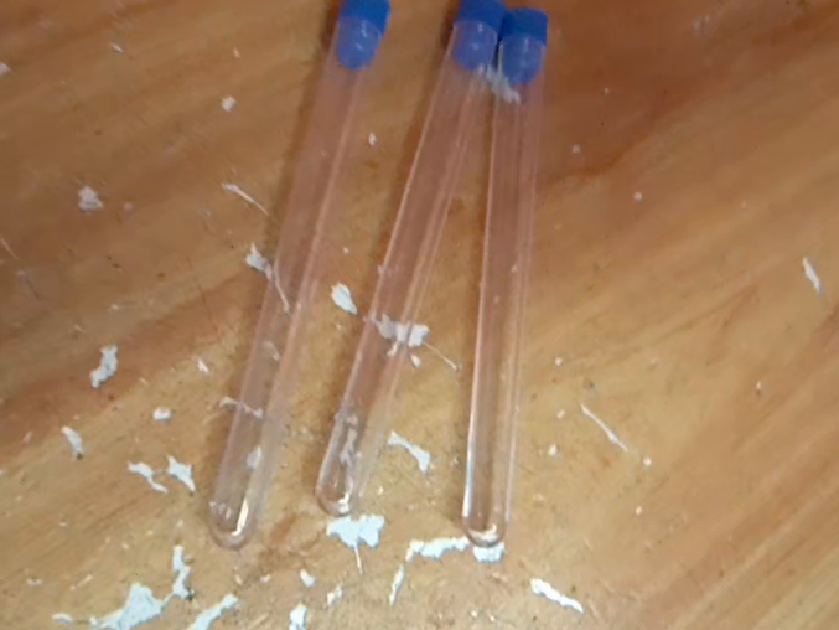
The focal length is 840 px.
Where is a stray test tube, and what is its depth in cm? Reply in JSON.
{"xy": [531, 27], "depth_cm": 27.6}
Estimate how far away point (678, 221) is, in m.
0.29
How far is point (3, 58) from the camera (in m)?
0.24
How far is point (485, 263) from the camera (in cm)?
26.6
